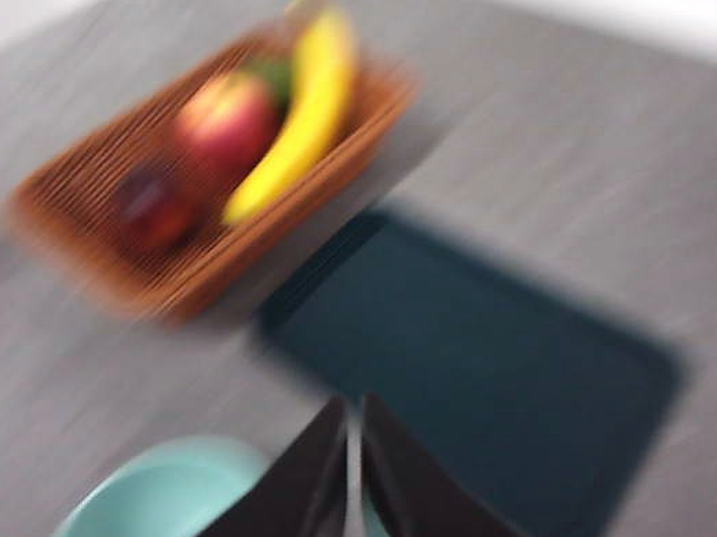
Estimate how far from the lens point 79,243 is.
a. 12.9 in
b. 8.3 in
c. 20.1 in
c
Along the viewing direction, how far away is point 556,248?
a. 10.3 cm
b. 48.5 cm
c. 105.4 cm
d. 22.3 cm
b
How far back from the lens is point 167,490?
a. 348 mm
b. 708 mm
a
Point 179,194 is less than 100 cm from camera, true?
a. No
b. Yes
b
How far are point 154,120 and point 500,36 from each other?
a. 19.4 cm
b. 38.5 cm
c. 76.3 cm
b
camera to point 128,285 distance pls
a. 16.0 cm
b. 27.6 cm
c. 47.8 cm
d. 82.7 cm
c
